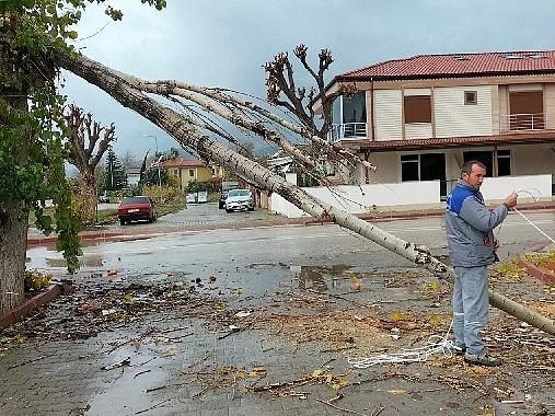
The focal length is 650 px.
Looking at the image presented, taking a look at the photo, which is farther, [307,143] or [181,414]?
[307,143]

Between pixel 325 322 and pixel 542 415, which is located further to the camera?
pixel 325 322

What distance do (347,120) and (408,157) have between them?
3.94 m

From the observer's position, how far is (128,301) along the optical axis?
965 centimetres

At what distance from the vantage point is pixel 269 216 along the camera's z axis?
106ft

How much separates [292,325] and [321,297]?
1.90m

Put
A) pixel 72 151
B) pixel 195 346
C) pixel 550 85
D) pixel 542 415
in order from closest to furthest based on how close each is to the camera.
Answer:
pixel 542 415 < pixel 195 346 < pixel 72 151 < pixel 550 85

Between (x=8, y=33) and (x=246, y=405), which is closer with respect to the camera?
(x=246, y=405)

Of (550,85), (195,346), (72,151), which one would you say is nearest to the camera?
(195,346)

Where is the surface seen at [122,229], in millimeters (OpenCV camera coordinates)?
(-6970, 956, 28973)

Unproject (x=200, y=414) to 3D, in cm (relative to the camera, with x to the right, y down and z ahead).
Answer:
(-56, 151, 473)

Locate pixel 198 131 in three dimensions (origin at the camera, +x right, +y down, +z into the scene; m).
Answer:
(-0.94, -0.91, 7.71)

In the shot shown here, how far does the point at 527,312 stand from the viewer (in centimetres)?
621

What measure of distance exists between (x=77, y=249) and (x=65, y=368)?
356 centimetres

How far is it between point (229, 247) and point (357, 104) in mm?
19354

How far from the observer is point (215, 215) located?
127 ft

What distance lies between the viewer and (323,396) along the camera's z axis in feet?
16.3

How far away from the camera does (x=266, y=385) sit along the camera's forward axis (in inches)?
209

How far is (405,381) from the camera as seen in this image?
526cm

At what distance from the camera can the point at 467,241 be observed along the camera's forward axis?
18.5ft

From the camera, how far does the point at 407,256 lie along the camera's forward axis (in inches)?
245

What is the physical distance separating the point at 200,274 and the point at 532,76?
27.9m

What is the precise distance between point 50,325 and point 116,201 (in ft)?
232
